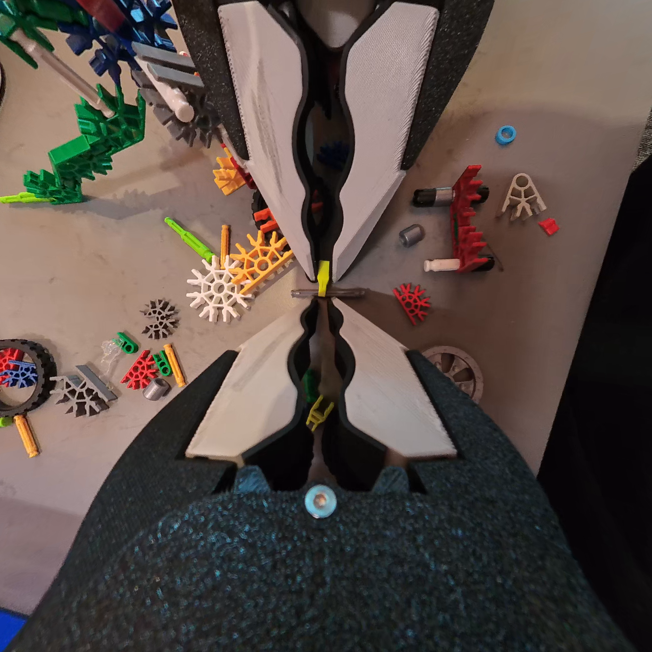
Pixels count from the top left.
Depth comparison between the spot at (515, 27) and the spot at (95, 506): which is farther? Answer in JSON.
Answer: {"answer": "spot at (515, 27)"}
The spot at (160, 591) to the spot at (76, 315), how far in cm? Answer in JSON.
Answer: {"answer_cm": 17.9}
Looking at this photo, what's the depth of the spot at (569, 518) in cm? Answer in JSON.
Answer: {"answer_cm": 13.8}
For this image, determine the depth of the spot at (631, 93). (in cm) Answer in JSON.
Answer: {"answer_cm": 15.1}
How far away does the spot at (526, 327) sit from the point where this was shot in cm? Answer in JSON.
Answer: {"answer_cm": 14.7}
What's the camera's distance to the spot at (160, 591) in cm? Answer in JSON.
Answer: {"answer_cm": 4.1}
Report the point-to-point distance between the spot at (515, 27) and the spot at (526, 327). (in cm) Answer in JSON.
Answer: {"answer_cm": 17.3}
